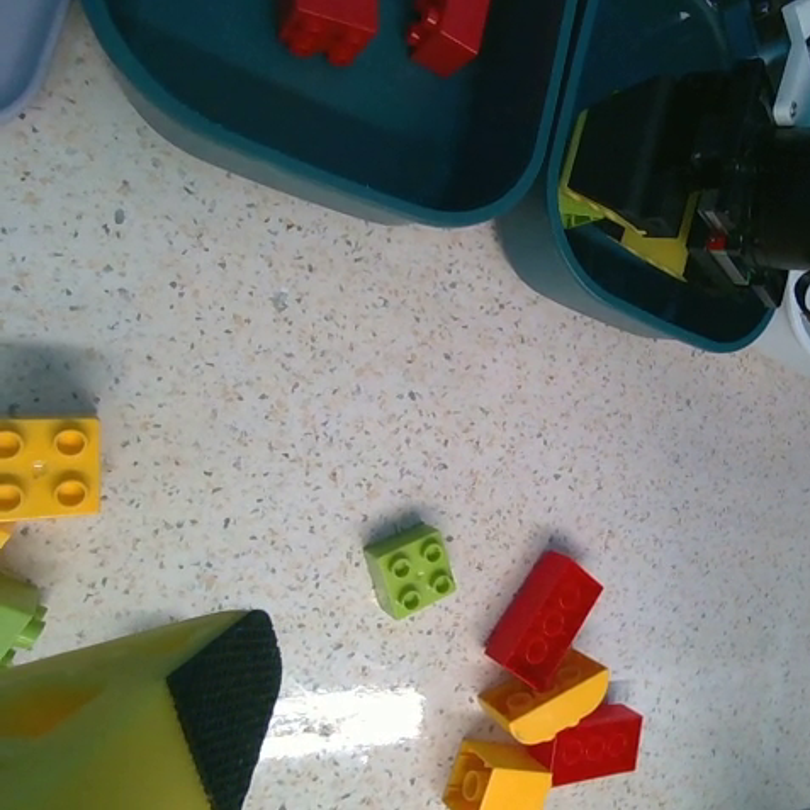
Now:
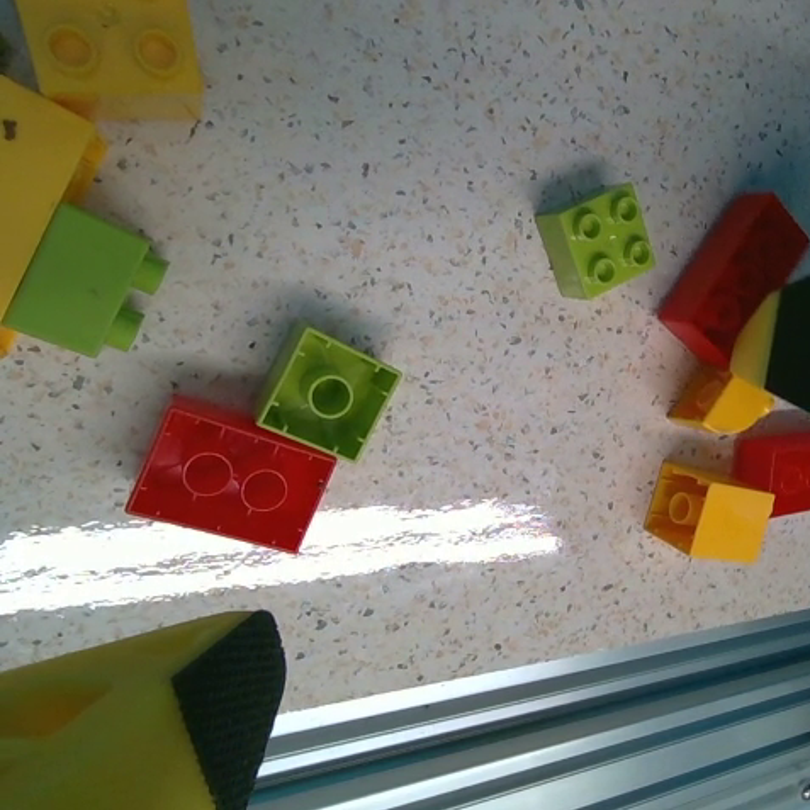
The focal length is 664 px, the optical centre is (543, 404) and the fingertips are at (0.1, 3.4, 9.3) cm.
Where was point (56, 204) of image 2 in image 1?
out of view
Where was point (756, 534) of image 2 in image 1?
[537, 804]
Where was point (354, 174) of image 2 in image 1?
[216, 526]
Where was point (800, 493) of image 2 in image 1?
[581, 763]
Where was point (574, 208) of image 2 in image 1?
[392, 551]
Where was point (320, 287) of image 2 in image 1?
[174, 614]
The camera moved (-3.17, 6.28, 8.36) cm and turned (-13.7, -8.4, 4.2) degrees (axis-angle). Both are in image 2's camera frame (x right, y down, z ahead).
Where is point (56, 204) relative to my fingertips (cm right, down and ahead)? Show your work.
Match in image 1: out of view, so can't triangulate
Depth ~ 14.8 cm
Right of the camera ~ -11.0 cm
Down from the camera ~ -4.5 cm
From the fingertips = (right, down, depth) - fingertips = (-11.0, -4.5, 14.8) - (0.1, 3.4, 9.3) = (-11.1, -7.9, 5.5) cm
Between the fingers? no
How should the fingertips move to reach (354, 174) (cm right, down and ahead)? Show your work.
Match in image 1: (216, 526)
Lens distortion: small
Corrected for the turn = (216, 526) rotated by (13.7, 8.4, -4.2) degrees = (338, 382)
Disparity in y = 382 - 174 = 208 px
Pixels from centre = 382 - 404 = -22 px
Depth = (focal length * move down - pixels from centre * move ahead) / disparity = (664 * 6.28 - (-22) * 8.36) / 208 = (4169.92 - (-183.92)) / 208 = 4353.84 / 208 = 20.9 cm
Right of the camera = (x - centre x) * depth / focal length = (354 - 543) * 20.9 / 664 = -5.9 cm
Down from the camera = (y - centre y) * depth / focal length = (174 - 404) * 20.9 / 664 = -7.2 cm
From the fingertips = (right, down, depth) - fingertips = (-5.9, -7.2, 20.9) - (0.1, 3.4, 9.3) = (-6.0, -10.6, 11.6) cm
Between the fingers? no
